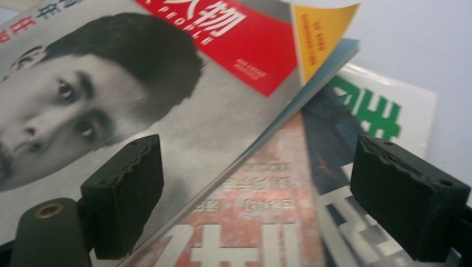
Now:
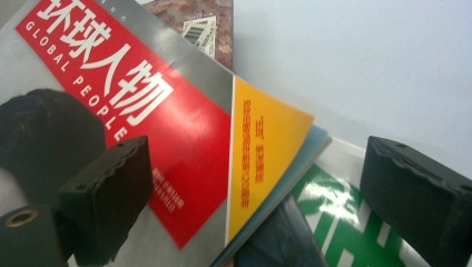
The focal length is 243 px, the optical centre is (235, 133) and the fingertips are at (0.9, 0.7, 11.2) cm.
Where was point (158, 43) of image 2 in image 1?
out of view
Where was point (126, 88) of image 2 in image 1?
[207, 15]
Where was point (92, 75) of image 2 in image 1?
[176, 6]
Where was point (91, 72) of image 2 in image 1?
[175, 5]
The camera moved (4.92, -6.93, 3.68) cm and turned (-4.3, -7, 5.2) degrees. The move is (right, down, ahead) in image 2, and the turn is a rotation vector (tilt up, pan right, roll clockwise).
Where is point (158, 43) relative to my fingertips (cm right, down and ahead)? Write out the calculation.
Same point in image 1: out of view, so can't triangulate
Depth by eye ≈ 12.8 cm
Right of the camera = (x − centre x) × depth ÷ focal length = (158 − 235) × 12.8 ÷ 243 = -4.1 cm
Down from the camera = (y − centre y) × depth ÷ focal length = (43 − 133) × 12.8 ÷ 243 = -4.7 cm
From the fingertips = (right, down, depth) − fingertips = (-4.1, -4.7, 12.8) − (0.9, 0.7, 11.2) = (-5.0, -5.4, 1.6) cm
Between the fingers? no
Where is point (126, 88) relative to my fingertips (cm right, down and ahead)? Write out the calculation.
Same point in image 1: (207, 15)
Lens distortion: small
Corrected for the turn = (207, 15) rotated by (4.3, 7, -5.2) degrees = (225, -5)
Parallax in x = 225 − 126 = 99 px
Pixels from centre = 225 − 235 = -10 px
Depth = (focal length × move right − pixels from centre × move ahead) ÷ parallax = (243 × 4.92 − (-10) × 3.68) ÷ 99 = (1195.56 − (-36.8)) ÷ 99 = 1232.36 ÷ 99 = 12.4 cm
Right of the camera = (x − centre x) × depth ÷ focal length = (126 − 235) × 12.4 ÷ 243 = -5.6 cm
Down from the camera = (y − centre y) × depth ÷ focal length = (88 − 133) × 12.4 ÷ 243 = -2.3 cm
From the fingertips = (right, down, depth) − fingertips = (-5.6, -2.3, 12.4) − (0.9, 0.7, 11.2) = (-6.5, -3.0, 1.2) cm
Between the fingers? no
